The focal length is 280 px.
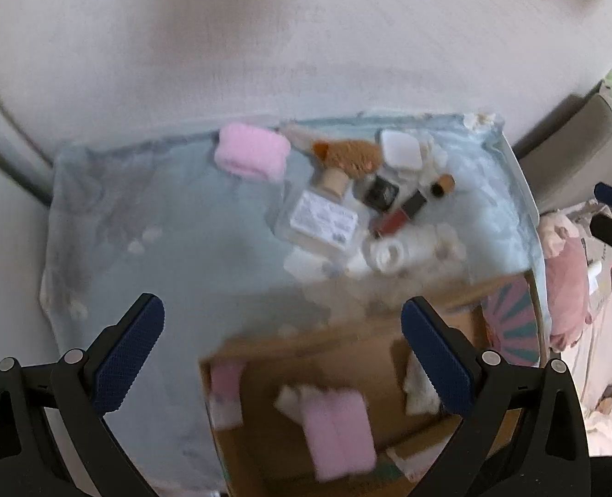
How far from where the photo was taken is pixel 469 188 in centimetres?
33.8

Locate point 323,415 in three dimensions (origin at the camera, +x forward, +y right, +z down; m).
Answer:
(0.213, 0.018, 0.145)

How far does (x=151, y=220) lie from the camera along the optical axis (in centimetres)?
26.3

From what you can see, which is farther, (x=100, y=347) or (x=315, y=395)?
(x=315, y=395)

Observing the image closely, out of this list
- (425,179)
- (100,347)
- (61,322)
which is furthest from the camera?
(425,179)

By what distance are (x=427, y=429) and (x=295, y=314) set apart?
19.9 cm

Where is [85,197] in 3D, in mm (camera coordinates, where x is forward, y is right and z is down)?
(253, -260, -61)

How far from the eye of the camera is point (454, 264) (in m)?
0.310

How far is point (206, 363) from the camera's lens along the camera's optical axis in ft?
0.511

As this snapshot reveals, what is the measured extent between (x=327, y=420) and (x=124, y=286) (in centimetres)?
23.1

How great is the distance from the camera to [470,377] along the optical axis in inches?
2.55

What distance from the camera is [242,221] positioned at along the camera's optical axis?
28.1cm

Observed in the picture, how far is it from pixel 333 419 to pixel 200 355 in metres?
0.131

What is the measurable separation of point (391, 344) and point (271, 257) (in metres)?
0.151

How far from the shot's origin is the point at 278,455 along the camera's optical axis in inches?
8.49

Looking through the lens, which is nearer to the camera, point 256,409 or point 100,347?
point 100,347

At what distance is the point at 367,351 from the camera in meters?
0.259

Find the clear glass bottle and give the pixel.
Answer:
(323,221)
